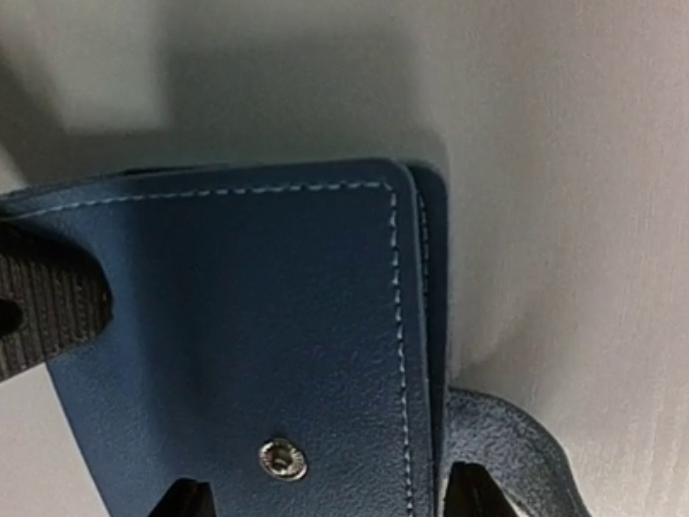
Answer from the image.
how far is it the spot at (352, 497) to the spot at (624, 59)
Measure in centimeters. A rough figure will do. Tell me briefly. Estimated: 9 cm.
how far away is the snap stud at pixel (281, 457) from the camera in this shot
Measure in centimeters. A rough figure will do. Tell me briefly. Maybe 10 cm.
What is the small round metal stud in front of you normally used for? fastening a strap or flap shut
Report the depth value at the spot at (340, 2). Measure in centimeters. A rough figure will do. Tell me briefly. Somewhere near 9 cm.
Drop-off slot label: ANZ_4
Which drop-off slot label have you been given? ANZ_4
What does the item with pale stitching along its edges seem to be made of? leather or imitation leather
What's the 3D distance the snap stud at pixel (281, 457) to the card holder at pixel (244, 309)? Measure in centimeters. A rough figure will do. Answer in a sentence. I'd say 3 cm.
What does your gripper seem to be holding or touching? a blue wallet or card holder
